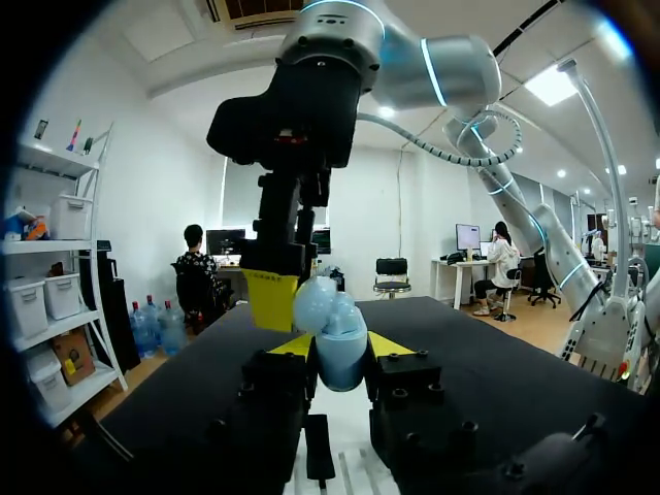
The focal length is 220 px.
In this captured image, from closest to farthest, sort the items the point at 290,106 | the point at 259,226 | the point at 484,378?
1. the point at 259,226
2. the point at 290,106
3. the point at 484,378

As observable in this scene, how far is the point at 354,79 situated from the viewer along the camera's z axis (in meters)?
0.121

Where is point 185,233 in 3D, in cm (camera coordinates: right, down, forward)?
(-148.1, -17.4, 168.4)

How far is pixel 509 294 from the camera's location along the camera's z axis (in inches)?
82.54

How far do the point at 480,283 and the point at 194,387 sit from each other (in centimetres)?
290.4

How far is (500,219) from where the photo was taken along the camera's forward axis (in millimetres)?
2897

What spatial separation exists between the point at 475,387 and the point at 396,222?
111.54 inches

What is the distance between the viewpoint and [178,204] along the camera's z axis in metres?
2.053

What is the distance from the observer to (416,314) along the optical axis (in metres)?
0.556

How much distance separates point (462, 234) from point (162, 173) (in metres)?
3.732

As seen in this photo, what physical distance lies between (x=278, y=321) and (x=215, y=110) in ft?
8.722

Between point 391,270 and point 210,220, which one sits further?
point 210,220

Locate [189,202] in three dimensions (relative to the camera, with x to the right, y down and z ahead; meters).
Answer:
(-1.956, -0.637, 2.266)

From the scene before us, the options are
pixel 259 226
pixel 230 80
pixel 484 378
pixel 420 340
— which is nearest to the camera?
pixel 259 226

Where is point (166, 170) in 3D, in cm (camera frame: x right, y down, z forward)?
(-195.9, -91.5, 173.4)

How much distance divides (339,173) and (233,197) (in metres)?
1.510

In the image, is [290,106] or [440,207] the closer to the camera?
[290,106]

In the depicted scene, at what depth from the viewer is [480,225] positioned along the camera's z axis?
286.2cm

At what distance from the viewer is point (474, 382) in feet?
0.731

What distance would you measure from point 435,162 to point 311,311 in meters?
3.288

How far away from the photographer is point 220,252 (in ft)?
8.038

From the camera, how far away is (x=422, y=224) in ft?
9.355
